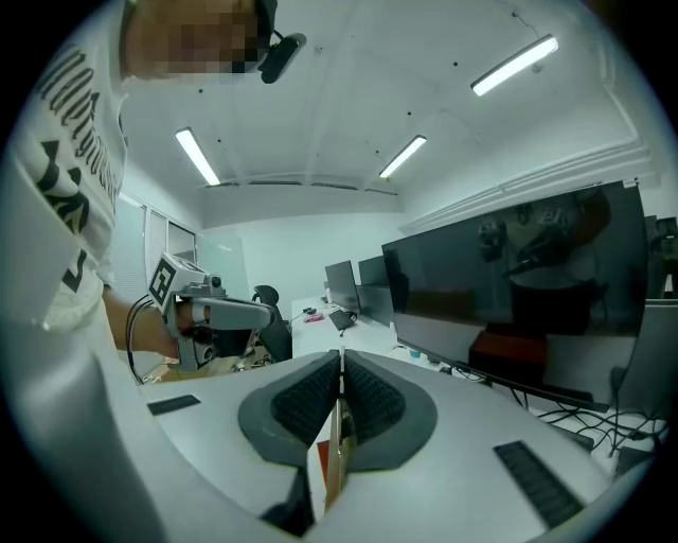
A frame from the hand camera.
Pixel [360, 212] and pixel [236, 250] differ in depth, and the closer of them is pixel [236, 250].
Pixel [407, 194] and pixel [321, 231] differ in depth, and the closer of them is pixel [321, 231].
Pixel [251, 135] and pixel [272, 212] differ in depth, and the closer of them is pixel [251, 135].
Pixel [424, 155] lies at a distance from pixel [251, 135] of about 11.5 feet.
